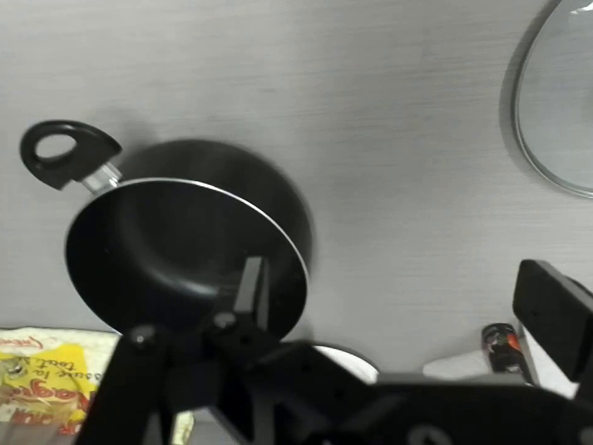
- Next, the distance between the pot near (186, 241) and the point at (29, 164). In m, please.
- 0.201 m
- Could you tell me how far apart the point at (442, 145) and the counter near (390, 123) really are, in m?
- 0.058 m
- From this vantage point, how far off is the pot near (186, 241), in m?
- 0.552 m
